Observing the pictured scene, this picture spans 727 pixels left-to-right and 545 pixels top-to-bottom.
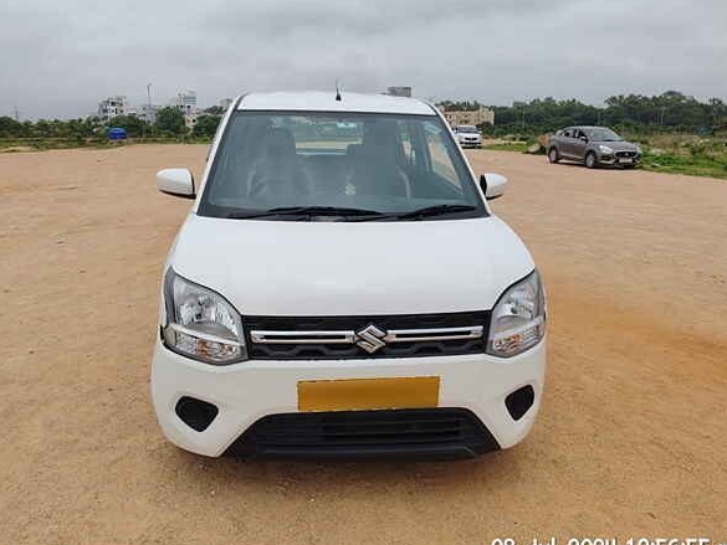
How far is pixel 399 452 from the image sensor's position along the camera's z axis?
2465 mm

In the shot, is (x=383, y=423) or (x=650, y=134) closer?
(x=383, y=423)

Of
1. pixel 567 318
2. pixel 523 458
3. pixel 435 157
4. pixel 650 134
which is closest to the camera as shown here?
pixel 523 458

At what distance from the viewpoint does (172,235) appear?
8086 millimetres

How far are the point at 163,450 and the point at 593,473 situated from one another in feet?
6.70

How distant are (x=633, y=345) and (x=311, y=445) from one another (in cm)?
299

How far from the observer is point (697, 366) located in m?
4.13

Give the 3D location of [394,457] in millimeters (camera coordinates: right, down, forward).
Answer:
(125, 748, 2473)

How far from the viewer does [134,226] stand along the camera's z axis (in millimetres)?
8792

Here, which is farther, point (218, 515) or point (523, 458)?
point (523, 458)

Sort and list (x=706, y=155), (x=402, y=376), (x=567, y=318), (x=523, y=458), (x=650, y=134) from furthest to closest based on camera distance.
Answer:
1. (x=650, y=134)
2. (x=706, y=155)
3. (x=567, y=318)
4. (x=523, y=458)
5. (x=402, y=376)

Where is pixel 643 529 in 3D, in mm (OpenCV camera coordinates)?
(1130, 1040, 2492)

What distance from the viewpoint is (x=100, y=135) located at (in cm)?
4399

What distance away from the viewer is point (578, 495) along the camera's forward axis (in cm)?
269

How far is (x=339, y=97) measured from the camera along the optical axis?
13.3ft

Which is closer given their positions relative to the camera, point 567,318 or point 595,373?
point 595,373

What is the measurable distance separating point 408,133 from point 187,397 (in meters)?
2.15

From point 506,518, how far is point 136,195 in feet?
37.6

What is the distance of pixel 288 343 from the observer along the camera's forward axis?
235 cm

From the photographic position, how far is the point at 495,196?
3.94 metres

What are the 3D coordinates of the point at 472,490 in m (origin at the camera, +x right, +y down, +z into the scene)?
(0.48, 0.97, 2.72)

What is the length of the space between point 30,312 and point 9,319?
8.1 inches

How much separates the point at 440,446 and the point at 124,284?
417 centimetres
